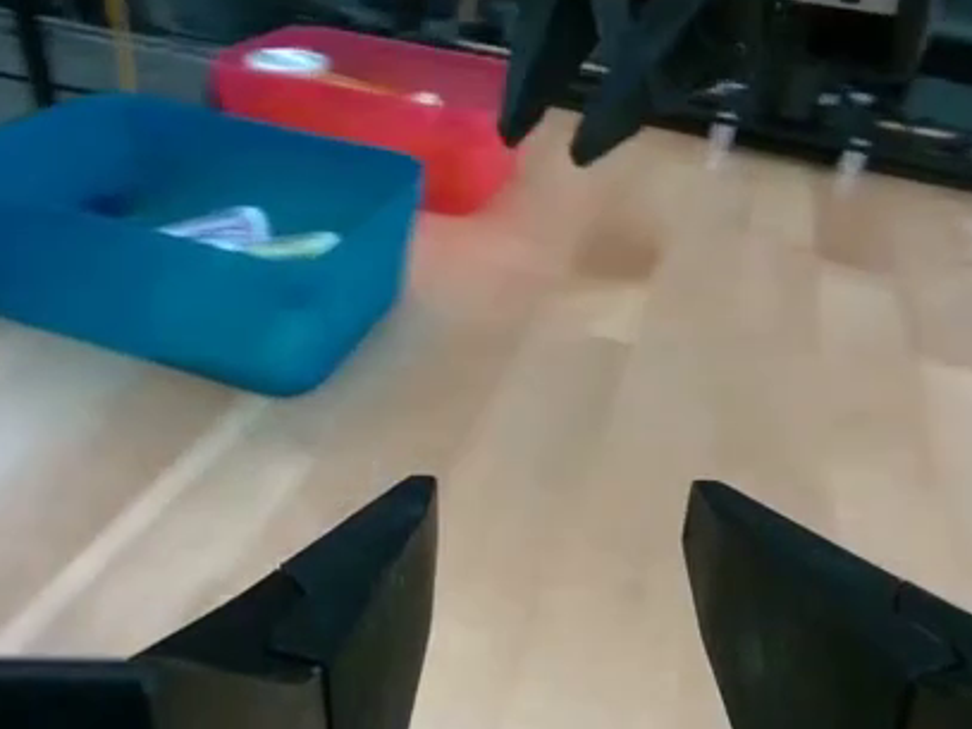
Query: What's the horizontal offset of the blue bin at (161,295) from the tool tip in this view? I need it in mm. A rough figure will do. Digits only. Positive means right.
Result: -140
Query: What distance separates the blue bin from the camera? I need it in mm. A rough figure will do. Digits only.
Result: 299
